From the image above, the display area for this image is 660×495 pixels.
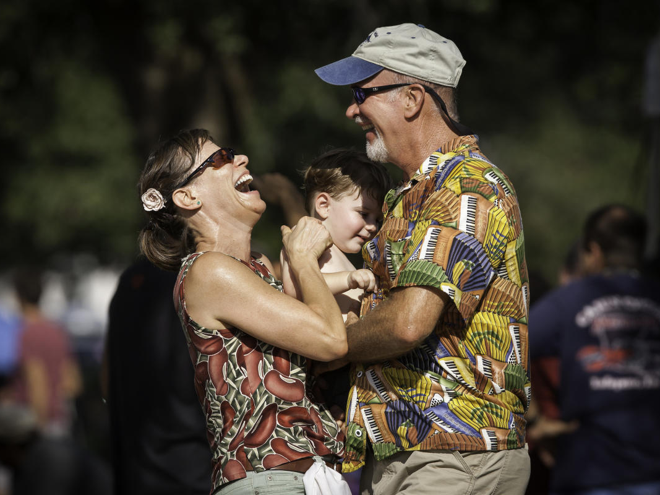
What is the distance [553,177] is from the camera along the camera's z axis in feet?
134

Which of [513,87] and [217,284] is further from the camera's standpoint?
[513,87]

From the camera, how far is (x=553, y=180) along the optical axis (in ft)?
134

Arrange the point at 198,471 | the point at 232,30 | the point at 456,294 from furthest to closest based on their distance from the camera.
the point at 232,30
the point at 198,471
the point at 456,294

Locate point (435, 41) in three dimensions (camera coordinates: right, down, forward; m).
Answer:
(0.35, -0.68, 5.56)

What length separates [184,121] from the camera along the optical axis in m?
17.8

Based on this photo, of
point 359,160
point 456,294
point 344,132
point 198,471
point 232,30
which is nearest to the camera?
point 456,294

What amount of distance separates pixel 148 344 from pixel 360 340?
2906mm

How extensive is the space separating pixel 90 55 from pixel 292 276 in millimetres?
16666

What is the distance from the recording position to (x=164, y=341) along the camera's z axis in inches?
308

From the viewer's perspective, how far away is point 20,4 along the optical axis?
54.4 ft

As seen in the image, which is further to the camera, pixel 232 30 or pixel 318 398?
pixel 232 30

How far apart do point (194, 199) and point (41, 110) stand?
16213 millimetres

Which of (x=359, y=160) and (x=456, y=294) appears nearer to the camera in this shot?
(x=456, y=294)

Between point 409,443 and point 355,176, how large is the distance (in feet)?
4.14

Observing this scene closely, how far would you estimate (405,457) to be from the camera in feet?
17.1

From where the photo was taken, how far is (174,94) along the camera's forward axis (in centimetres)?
1801

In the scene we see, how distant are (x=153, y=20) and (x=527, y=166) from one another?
25.0 meters

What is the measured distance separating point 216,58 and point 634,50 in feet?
14.5

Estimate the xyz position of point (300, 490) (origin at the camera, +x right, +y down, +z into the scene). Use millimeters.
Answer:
(-90, 733, 5109)

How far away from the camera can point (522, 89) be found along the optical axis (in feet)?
95.3

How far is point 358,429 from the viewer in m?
5.35

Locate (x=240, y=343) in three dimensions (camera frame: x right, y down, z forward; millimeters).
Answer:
(-279, 300, 5272)
